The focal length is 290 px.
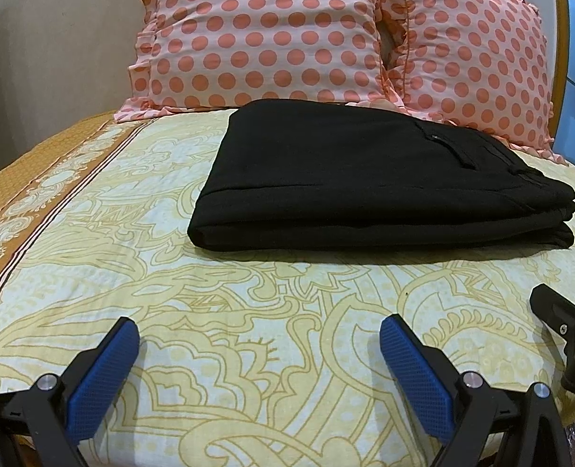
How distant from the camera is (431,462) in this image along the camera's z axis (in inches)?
2.76

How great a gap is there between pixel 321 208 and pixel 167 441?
0.12 m

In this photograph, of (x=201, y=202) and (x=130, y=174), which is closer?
(x=201, y=202)

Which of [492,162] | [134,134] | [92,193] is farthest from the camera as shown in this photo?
[134,134]

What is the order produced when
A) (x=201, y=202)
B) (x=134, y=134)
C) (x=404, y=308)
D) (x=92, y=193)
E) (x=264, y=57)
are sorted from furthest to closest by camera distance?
(x=264, y=57) → (x=134, y=134) → (x=92, y=193) → (x=201, y=202) → (x=404, y=308)

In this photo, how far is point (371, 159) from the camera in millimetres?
214

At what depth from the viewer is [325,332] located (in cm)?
11.8

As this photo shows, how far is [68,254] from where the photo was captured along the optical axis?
143 millimetres

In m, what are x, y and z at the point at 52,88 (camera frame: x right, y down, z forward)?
(-0.580, -0.381, 0.485)

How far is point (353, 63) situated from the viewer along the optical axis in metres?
0.42

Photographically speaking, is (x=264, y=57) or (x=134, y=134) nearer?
(x=134, y=134)

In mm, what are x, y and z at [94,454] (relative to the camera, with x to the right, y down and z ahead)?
(-66, 79, 63)

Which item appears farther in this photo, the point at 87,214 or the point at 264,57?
the point at 264,57

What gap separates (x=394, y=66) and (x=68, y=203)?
1.921ft

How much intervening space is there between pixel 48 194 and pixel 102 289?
6.86 inches

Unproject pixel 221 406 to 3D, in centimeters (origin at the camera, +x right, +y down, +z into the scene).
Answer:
(-2.2, 6.1, 8.8)

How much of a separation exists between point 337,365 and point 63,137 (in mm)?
546

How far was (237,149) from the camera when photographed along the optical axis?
0.20m

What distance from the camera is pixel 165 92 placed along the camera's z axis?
1.404ft

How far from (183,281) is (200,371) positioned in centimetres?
5.0

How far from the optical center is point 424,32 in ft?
1.32

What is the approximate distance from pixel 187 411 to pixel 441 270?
0.15 m

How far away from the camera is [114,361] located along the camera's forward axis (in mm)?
79
